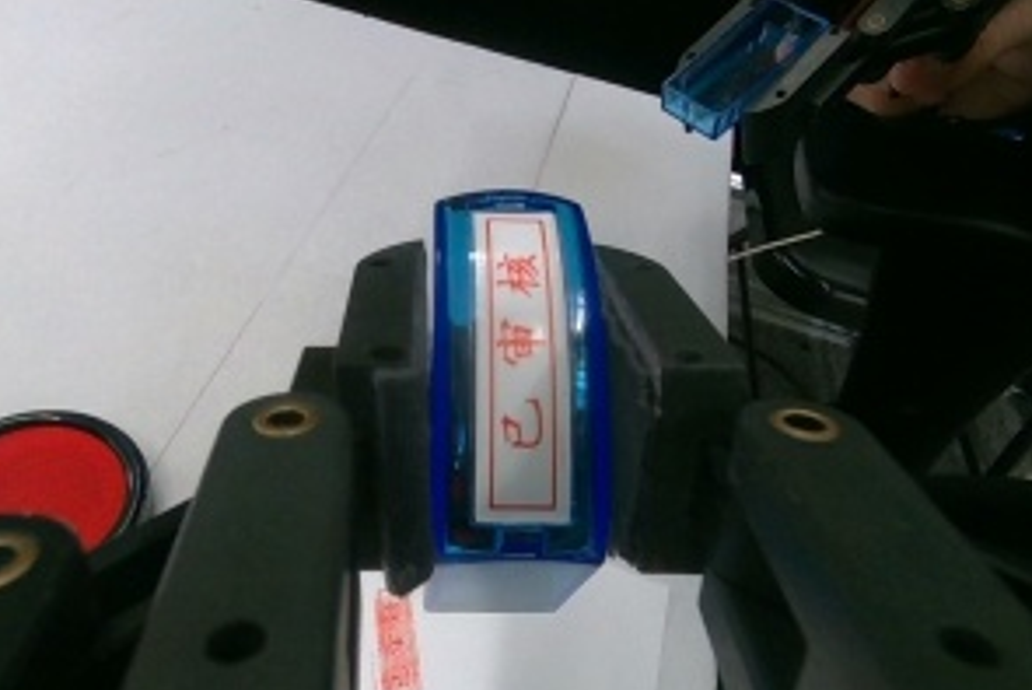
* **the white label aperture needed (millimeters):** 12
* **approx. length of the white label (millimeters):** 42
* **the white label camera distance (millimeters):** 97
